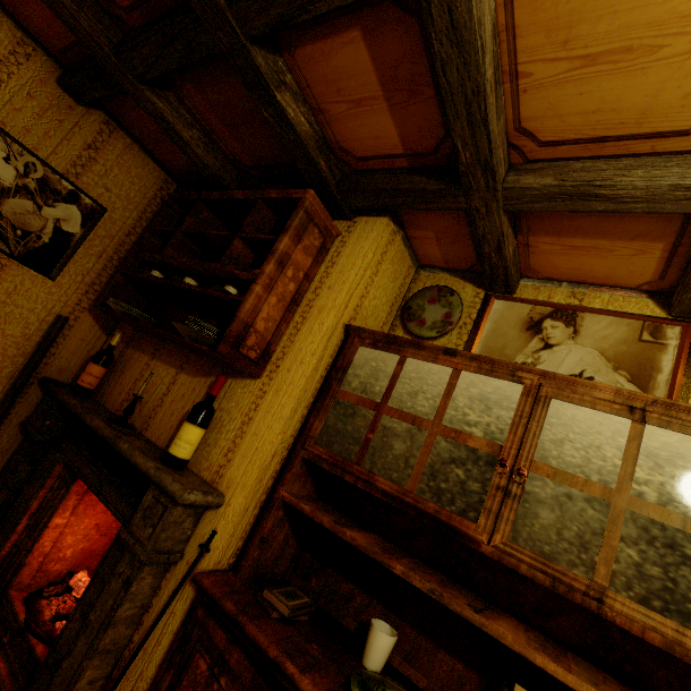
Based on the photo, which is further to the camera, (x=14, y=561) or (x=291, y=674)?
(x=14, y=561)

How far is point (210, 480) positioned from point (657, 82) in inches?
85.1

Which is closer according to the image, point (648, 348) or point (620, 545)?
point (620, 545)

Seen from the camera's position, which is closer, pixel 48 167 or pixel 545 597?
pixel 545 597

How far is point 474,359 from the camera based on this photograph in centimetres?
149

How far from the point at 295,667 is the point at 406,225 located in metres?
2.05

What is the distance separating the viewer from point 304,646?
129 cm

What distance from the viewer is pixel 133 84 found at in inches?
73.4

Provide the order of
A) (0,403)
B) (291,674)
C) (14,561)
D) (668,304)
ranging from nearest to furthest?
(291,674)
(668,304)
(14,561)
(0,403)

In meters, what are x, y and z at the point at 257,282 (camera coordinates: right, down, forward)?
(-0.41, -0.30, 1.72)

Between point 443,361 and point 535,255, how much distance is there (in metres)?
0.86

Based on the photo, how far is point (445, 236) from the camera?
6.71ft

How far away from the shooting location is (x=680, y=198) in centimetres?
118

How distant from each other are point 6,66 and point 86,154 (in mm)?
494

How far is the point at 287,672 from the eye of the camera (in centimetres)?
114

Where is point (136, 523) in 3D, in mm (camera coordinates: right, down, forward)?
(-890, 761, 1549)

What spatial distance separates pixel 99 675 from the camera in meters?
1.43

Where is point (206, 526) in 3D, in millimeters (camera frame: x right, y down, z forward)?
(-608, 794, 1591)

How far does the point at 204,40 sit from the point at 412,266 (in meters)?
1.51

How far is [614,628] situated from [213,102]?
286 cm

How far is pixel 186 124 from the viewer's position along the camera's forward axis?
2.08 meters

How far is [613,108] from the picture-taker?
1138 millimetres

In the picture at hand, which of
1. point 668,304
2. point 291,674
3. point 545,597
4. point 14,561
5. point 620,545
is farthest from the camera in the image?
point 14,561
